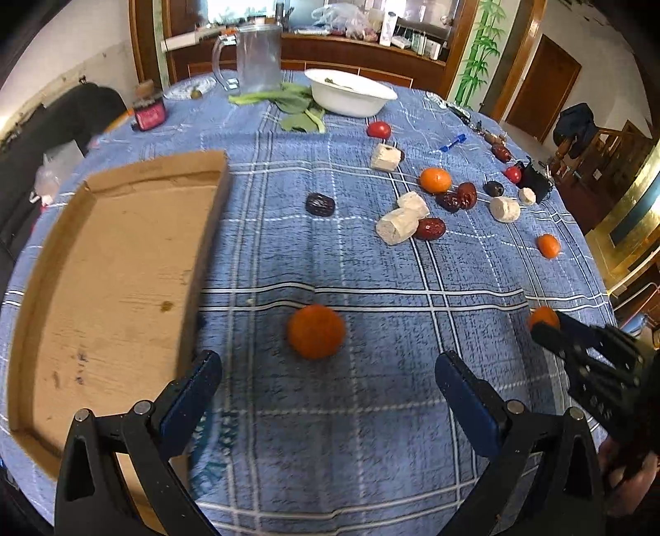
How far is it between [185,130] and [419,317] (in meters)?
0.396

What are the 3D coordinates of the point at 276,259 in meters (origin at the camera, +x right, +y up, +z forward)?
(-0.041, 0.014, 0.194)

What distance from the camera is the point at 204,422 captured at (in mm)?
127

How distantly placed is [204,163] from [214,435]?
0.750 ft

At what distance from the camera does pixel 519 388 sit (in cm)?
15.5

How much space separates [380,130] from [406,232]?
189 millimetres

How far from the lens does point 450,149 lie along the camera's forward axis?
0.340 meters

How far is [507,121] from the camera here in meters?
2.935

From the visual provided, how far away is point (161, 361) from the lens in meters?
0.139

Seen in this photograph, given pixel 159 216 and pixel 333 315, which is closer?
pixel 333 315

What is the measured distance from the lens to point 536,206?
0.295 metres

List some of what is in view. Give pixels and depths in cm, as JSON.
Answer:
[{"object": "tangerine", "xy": [316, 331], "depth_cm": 14.3}, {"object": "brown cardboard tray", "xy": [111, 264], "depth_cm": 16.9}]

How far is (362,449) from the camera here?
130 millimetres

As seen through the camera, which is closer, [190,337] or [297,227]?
[190,337]

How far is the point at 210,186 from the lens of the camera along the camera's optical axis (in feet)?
0.743

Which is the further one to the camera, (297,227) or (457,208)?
(457,208)

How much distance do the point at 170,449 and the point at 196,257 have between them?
12.0cm

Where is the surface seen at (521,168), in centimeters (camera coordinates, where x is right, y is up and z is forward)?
(32.4, 18.4, 30.7)
